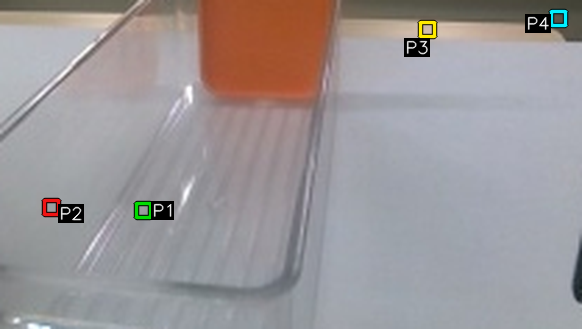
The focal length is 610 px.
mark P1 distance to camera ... 0.27 m
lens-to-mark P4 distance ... 1.54 m
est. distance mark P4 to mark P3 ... 1.18 m
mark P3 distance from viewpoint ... 0.52 m
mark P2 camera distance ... 0.21 m
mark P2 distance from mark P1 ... 0.06 m
